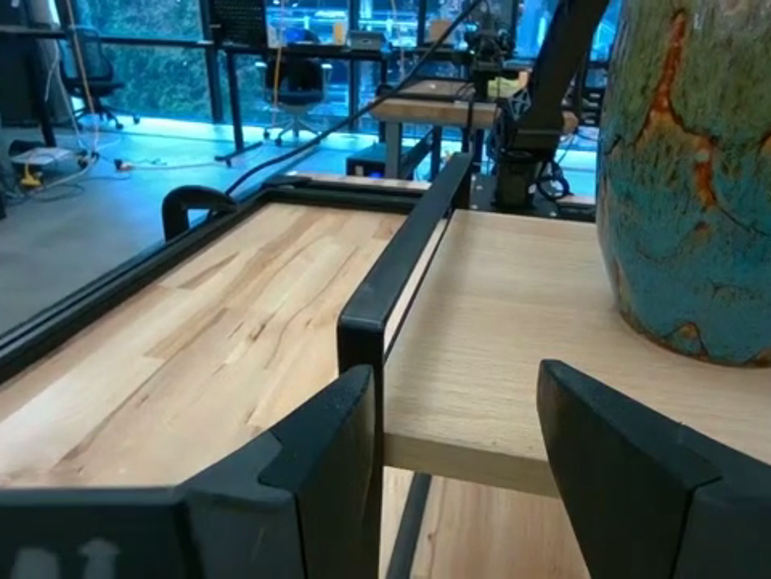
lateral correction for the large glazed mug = Right 7.7 cm.
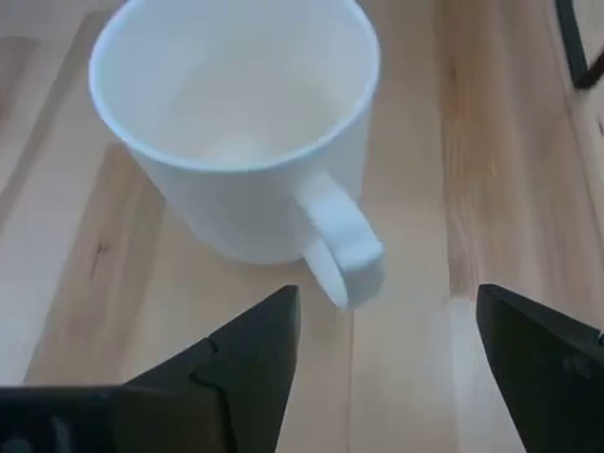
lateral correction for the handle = Left 1.2 cm.
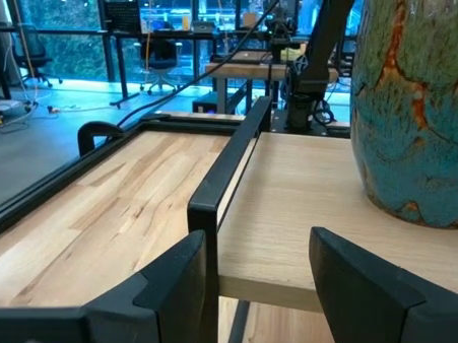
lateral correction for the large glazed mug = Right 7.2 cm.
